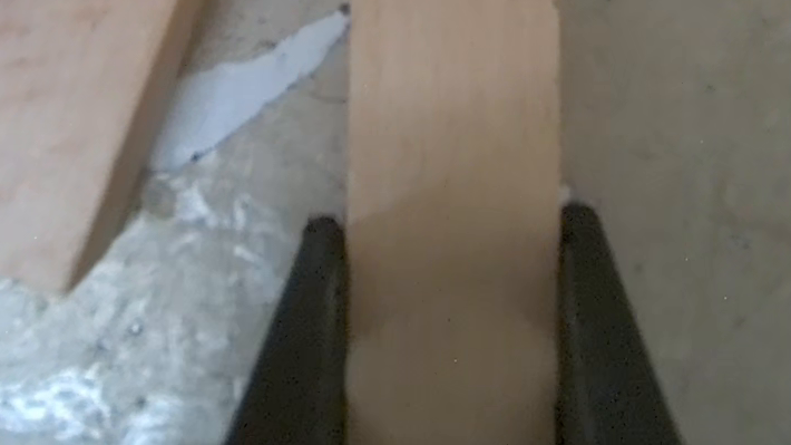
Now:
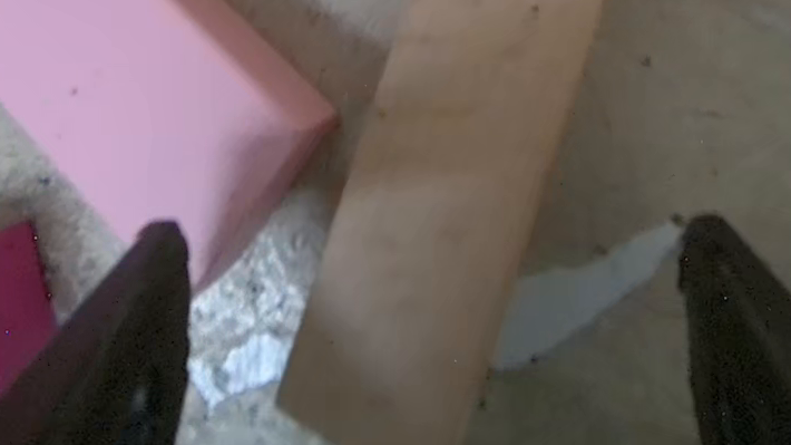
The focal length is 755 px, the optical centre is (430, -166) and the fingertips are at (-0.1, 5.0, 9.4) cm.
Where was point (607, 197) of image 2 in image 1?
out of view
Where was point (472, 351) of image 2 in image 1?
[108, 139]
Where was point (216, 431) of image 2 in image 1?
out of view
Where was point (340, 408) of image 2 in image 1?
out of view
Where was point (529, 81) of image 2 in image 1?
out of view
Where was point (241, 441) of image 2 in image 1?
out of view
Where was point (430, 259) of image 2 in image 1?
[63, 43]
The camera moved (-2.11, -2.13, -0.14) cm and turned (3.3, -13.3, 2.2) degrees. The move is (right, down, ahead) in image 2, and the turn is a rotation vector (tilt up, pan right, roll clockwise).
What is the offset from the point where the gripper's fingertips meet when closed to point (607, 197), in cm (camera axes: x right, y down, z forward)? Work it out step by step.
In image 1: out of view, so can't triangulate
Depth by eye: about 10.8 cm
Right of the camera: about 2.5 cm
Down from the camera: about 4.9 cm
From the fingertips = (right, down, depth) - fingertips = (2.5, 4.9, 10.8) - (-0.1, 5.0, 9.4) = (2.6, -0.1, 1.4) cm
Between the fingers? maybe
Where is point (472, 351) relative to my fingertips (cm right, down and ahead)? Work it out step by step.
In image 1: (108, 139)
Lens distortion: small, but non-square pixels can throw off triangulation
Depth by eye: about 9.6 cm
Right of the camera: about 0.5 cm
Down from the camera: about 6.1 cm
From the fingertips = (right, down, depth) - fingertips = (0.5, 6.1, 9.6) - (-0.1, 5.0, 9.4) = (0.6, 1.1, 0.2) cm
Between the fingers? maybe
